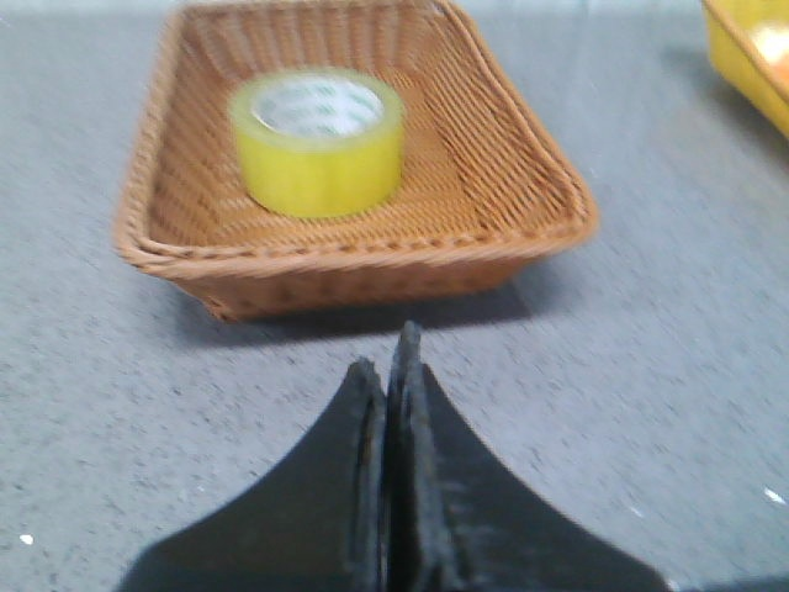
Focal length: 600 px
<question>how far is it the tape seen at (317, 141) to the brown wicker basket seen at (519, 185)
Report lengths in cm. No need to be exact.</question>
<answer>approx. 13cm</answer>
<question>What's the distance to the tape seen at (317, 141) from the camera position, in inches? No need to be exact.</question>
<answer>approx. 14in</answer>
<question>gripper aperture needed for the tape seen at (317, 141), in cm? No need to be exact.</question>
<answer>approx. 10cm</answer>
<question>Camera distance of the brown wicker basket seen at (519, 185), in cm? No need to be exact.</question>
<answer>approx. 37cm</answer>
